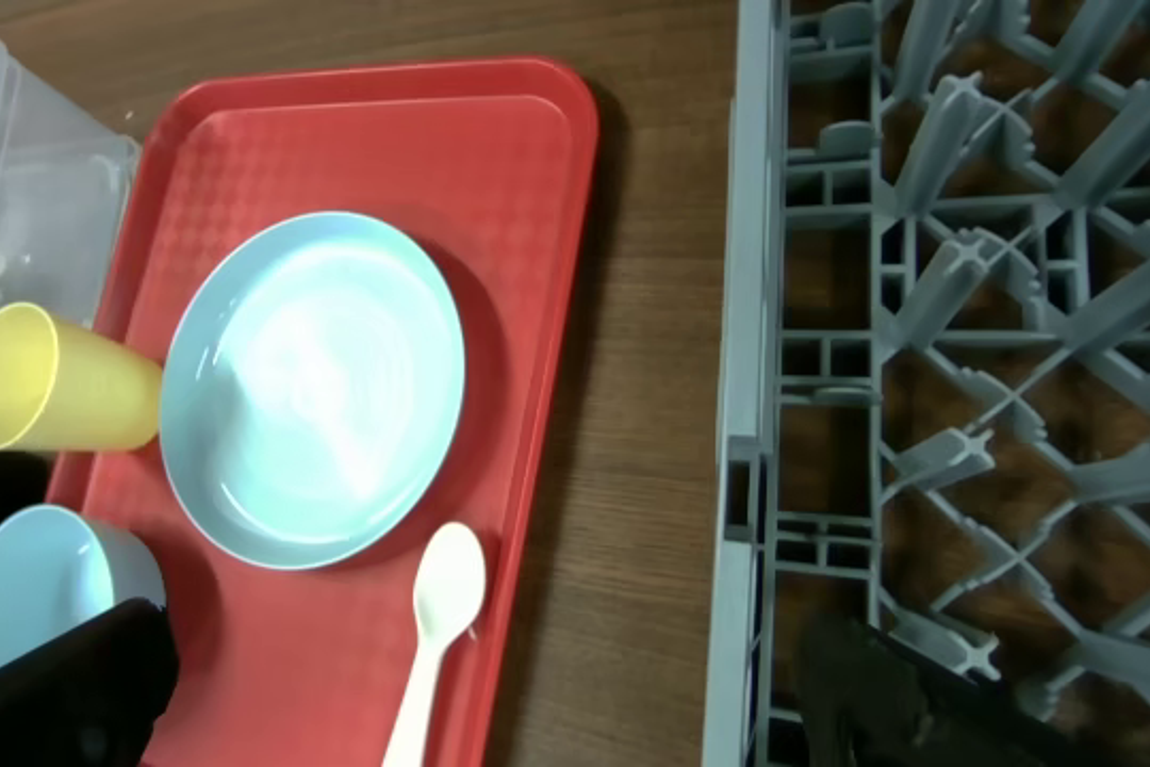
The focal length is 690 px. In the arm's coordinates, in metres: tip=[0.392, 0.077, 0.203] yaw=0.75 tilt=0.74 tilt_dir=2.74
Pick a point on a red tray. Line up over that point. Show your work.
Red tray: at (446, 148)
Spot straight below the gripper: (656, 580)
Gap right in the image ~ -0.099 m
Gap up in the image ~ 0.221 m
Image right, in the arm's axes = (cos(yaw), sin(yaw)) = (cos(0.75), sin(0.75)) = (0.732, 0.682)
Image up, in the arm's axes = (-sin(yaw), cos(yaw)) = (-0.682, 0.732)
Move = gap right * image right + gap up * image up = -0.099 * (0.732, 0.682) + 0.221 * (-0.682, 0.732) = (-0.223, 0.094) m
Target = tip + move = (0.392, 0.077) + (-0.223, 0.094) = (0.169, 0.171) m
Length of the move = sqrt((-0.223)**2 + 0.094**2) = 0.242 m
Lined up already (within 0.02 m)? 0.242 >= 0.02, so no
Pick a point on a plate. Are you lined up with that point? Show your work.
Plate: at (318, 352)
Spot straight below the gripper: (656, 580)
Gap right in the image ~ -0.172 m
Gap up in the image ~ 0.114 m
Image right, in the arm's axes = (cos(yaw), sin(yaw)) = (cos(0.75), sin(0.75)) = (0.732, 0.682)
Image up, in the arm's axes = (-sin(yaw), cos(yaw)) = (-0.682, 0.732)
Move = gap right * image right + gap up * image up = -0.172 * (0.732, 0.682) + 0.114 * (-0.682, 0.732) = (-0.204, -0.034) m
Target = tip + move = (0.392, 0.077) + (-0.204, -0.034) = (0.188, 0.043) m
Length of the move = sqrt((-0.204)**2 + (-0.034)**2) = 0.207 m
Lined up (within 0.02 m)? 0.207 >= 0.02, so no
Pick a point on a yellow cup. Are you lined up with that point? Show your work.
Yellow cup: at (56, 390)
Spot straight below the gripper: (656, 580)
Gap right in the image ~ -0.270 m
Gap up in the image ~ 0.084 m
Image right, in the arm's axes = (cos(yaw), sin(yaw)) = (cos(0.75), sin(0.75)) = (0.732, 0.682)
Image up, in the arm's axes = (-sin(yaw), cos(yaw)) = (-0.682, 0.732)
Move = gap right * image right + gap up * image up = -0.270 * (0.732, 0.682) + 0.084 * (-0.682, 0.732) = (-0.255, -0.123) m
Target = tip + move = (0.392, 0.077) + (-0.255, -0.123) = (0.137, -0.046) m
Length of the move = sqrt((-0.255)**2 + (-0.123)**2) = 0.283 m
Lined up (within 0.02 m)? 0.283 >= 0.02, so no
